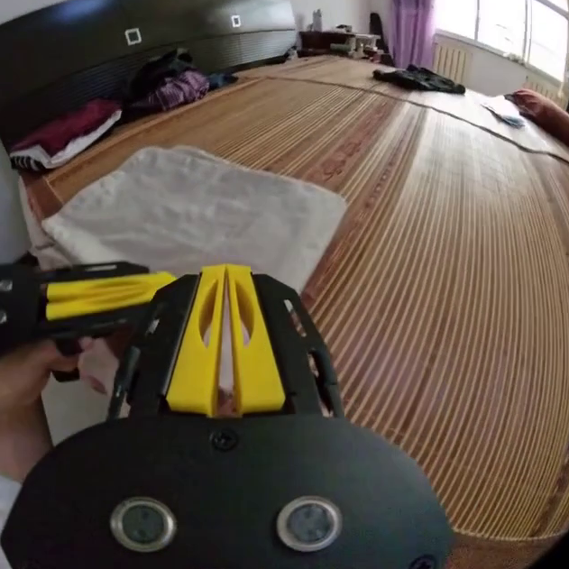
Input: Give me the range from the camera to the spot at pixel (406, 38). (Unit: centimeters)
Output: 235.4
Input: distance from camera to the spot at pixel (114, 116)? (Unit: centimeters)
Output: 59.1
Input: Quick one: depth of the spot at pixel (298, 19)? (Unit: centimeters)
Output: 141.8
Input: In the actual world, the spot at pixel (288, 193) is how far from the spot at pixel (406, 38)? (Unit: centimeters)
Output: 425.2
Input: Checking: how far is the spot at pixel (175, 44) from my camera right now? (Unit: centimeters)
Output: 85.3
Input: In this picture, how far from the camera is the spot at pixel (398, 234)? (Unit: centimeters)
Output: 37.4
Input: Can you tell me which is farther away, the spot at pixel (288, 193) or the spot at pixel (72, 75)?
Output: spot at pixel (72, 75)
